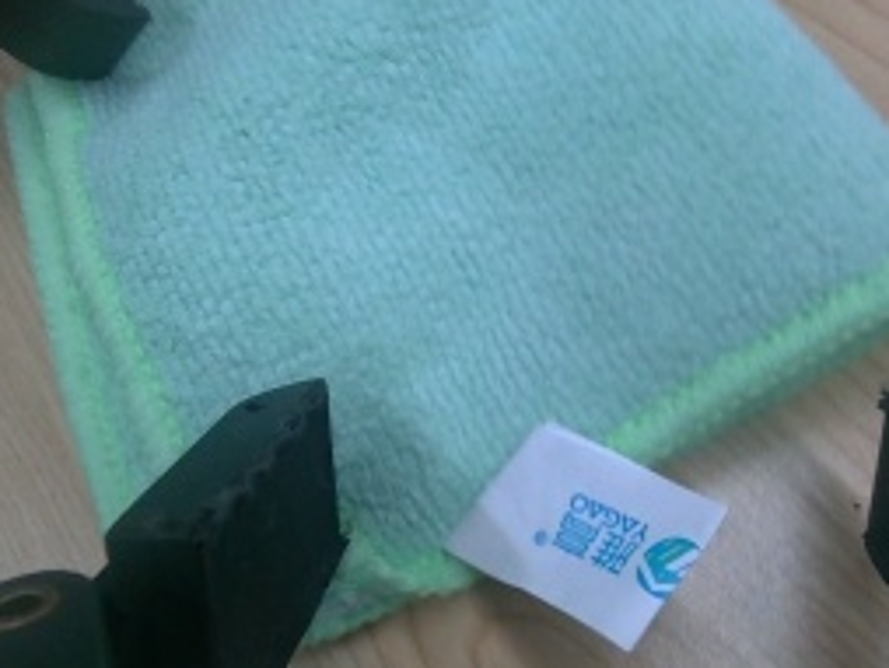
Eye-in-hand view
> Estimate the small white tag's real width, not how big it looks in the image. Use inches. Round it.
1
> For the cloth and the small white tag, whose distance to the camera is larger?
cloth
